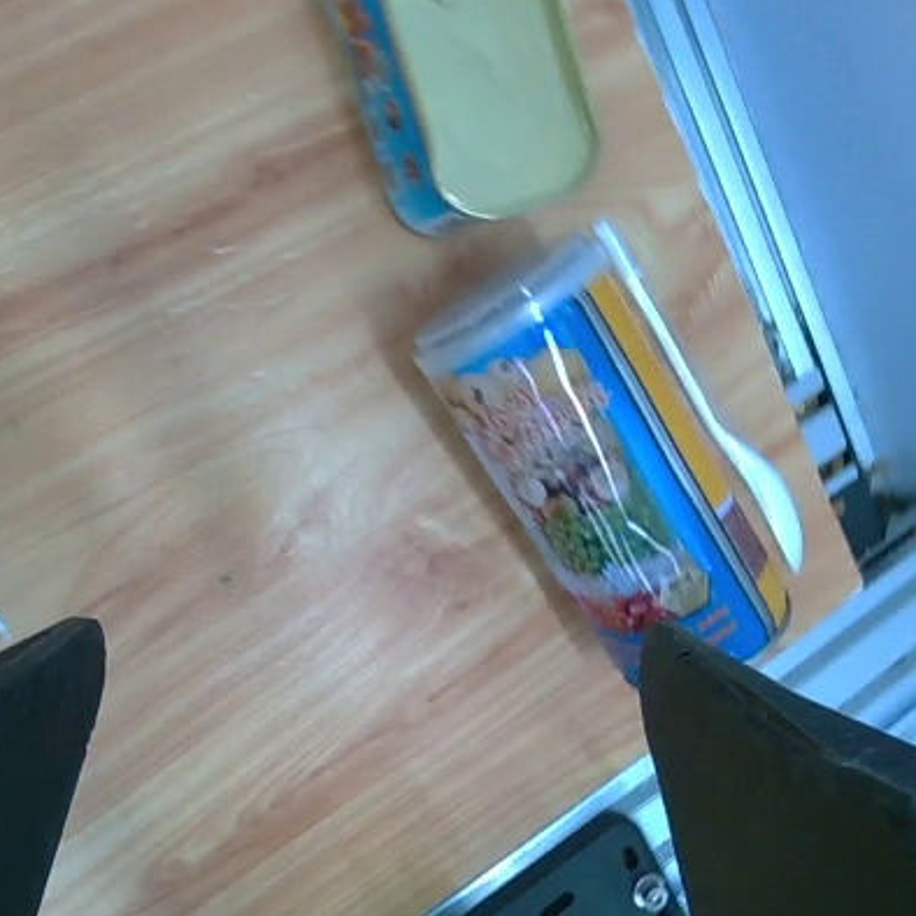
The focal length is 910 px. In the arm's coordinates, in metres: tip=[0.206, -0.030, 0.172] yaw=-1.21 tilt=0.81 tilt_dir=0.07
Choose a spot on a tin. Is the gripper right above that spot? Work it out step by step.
Tin: pixel (549, 373)
Spot straight below the gripper: (248, 538)
Error right in the image: about 0.079 m
Error up in the image: about 0.053 m
Image right, in the arm's axes = (cos(yaw), sin(yaw)) = (cos(-1.21), sin(-1.21)) = (0.353, -0.936)
Image up, in the arm's axes = (-sin(yaw), cos(yaw)) = (0.936, 0.353)
Move = error right * image right + error up * image up = 0.079 * (0.353, -0.936) + 0.053 * (0.936, 0.353) = (0.077, -0.055) m
Goal = tip + move = (0.206, -0.030) + (0.077, -0.055) = (0.283, -0.085) m
Length of the move = sqrt(0.077^2 + (-0.055)^2) = 0.095 m
Lined up (within 0.02 m)? 0.095 >= 0.02, so no
